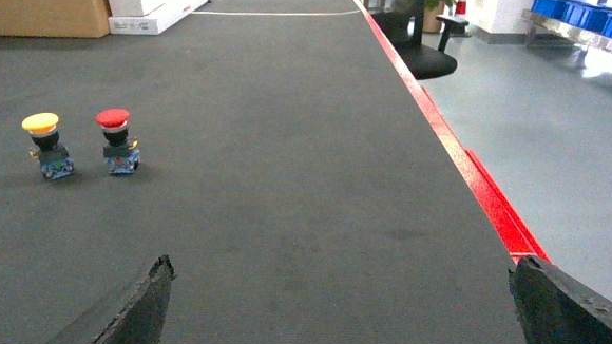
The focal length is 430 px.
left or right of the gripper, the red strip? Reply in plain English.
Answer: The lateral correction needed for the red strip is to the right.
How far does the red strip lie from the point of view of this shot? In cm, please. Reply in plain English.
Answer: Seen from the camera, the red strip lies at a depth of 45cm.
